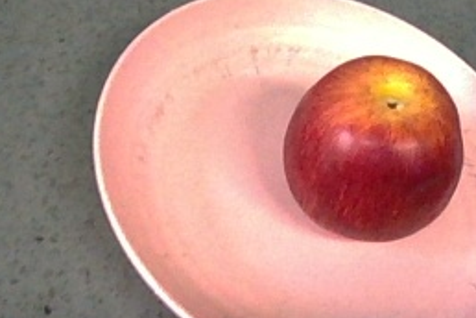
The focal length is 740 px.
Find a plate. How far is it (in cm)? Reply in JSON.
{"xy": [314, 305], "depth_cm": 32.3}
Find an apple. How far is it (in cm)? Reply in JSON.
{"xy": [375, 137], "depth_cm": 29.8}
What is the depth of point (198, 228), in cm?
32.3
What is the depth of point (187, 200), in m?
0.328
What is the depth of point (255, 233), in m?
0.332
